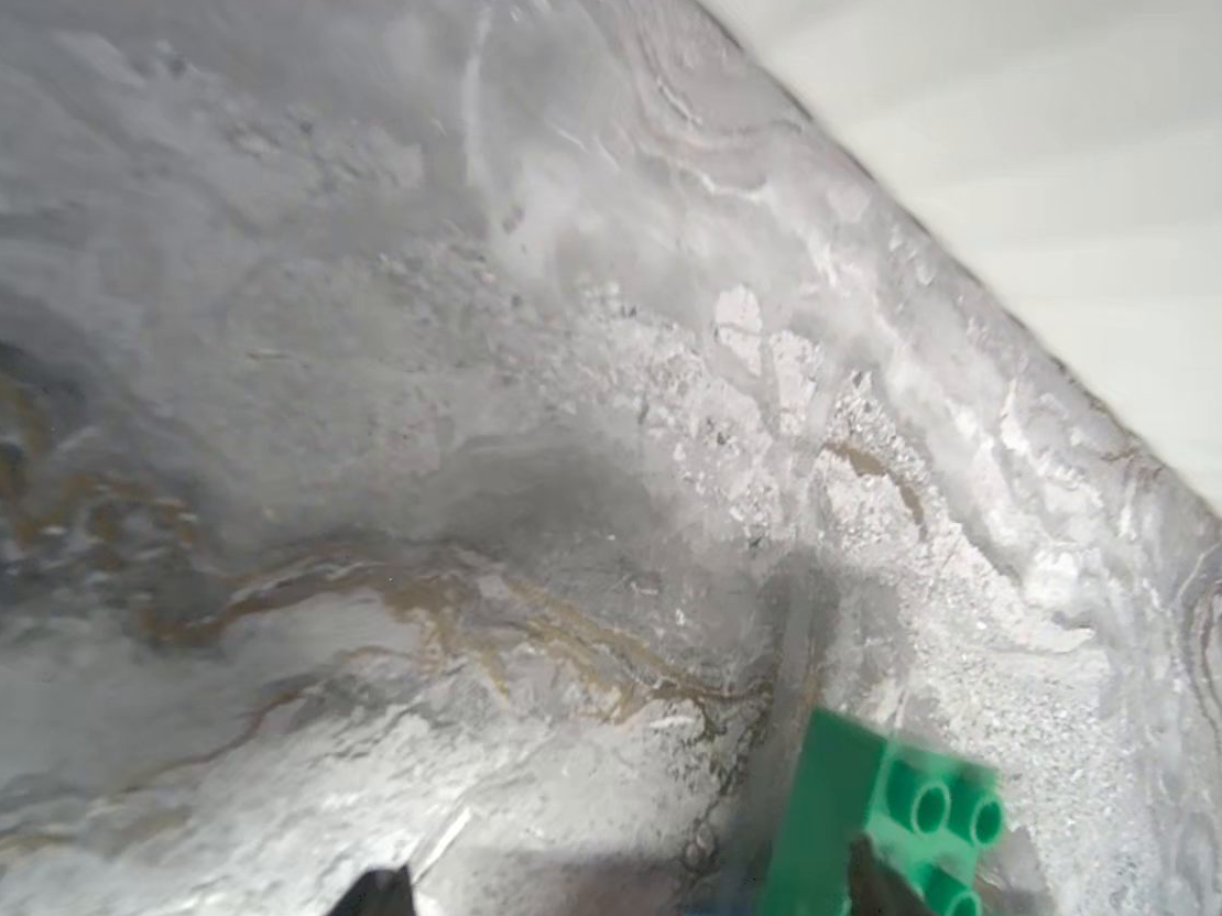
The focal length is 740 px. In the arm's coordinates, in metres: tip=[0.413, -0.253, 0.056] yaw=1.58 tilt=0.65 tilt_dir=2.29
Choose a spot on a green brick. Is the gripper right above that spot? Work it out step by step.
Green brick: at (887, 791)
Going straight down, the gripper lands at: (513, 782)
Offset right in the picture ≈ 0.052 m
Offset up in the picture ≈ 0.002 m
Picture right, in the arm's axes = (cos(yaw), sin(yaw)) = (cos(1.58), sin(1.58)) = (-0.009, 1.000)
Picture up, in the arm's axes = (-sin(yaw), cos(yaw)) = (-1.000, -0.009)
Move = offset right * picture right + offset up * picture up = 0.052 * (-0.009, 1.000) + 0.002 * (-1.000, -0.009) = (-0.002, 0.052) m
Goal = tip + move = (0.413, -0.253) + (-0.002, 0.052) = (0.411, -0.201) m
Distance to move = sqrt((-0.002)^2 + 0.052^2) = 0.052 m
Lined up (within 0.02 m)? 0.052 >= 0.02, so no
